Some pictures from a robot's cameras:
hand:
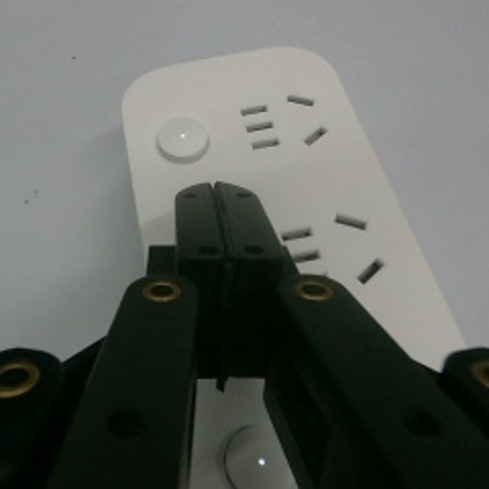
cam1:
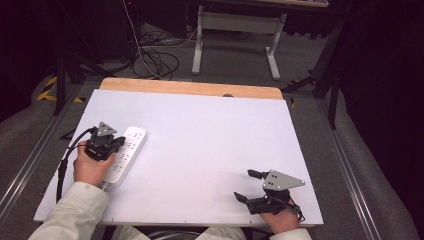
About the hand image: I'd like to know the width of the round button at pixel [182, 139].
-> 15 millimetres
